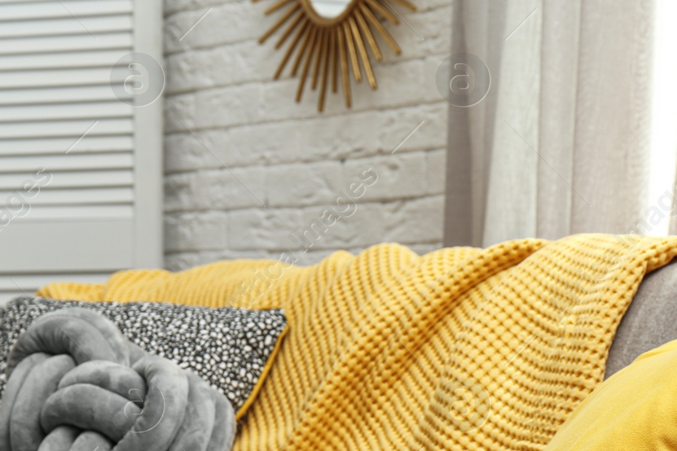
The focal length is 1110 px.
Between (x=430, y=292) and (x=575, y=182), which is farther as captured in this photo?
(x=575, y=182)

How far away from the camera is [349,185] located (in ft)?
7.97

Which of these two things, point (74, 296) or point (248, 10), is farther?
point (248, 10)

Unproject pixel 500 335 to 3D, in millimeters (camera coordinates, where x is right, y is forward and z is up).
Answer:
(177, 1222, -121)

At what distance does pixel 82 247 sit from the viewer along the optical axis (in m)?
2.65

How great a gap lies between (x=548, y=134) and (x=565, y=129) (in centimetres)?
3

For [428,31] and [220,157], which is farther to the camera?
[220,157]

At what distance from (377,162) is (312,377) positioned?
1.02 m

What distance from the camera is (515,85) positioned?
6.25 feet

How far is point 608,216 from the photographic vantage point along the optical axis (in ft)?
5.48

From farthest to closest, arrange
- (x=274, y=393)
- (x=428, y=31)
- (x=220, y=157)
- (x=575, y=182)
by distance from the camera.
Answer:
(x=220, y=157), (x=428, y=31), (x=575, y=182), (x=274, y=393)

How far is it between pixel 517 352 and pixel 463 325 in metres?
0.10

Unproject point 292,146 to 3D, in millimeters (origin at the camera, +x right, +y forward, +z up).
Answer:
(-105, 2556, 180)

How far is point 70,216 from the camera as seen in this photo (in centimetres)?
265

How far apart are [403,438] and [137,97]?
1.63 meters

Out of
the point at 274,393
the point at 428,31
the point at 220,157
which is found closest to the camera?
the point at 274,393

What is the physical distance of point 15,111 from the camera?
266 centimetres

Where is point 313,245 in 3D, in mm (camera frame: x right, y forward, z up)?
(-57, 2495, -45)

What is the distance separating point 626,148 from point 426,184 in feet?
2.11

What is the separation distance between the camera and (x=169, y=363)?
4.26ft

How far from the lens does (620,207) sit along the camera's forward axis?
166 centimetres

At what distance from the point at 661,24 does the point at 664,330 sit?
70 cm

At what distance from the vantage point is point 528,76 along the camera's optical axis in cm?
191
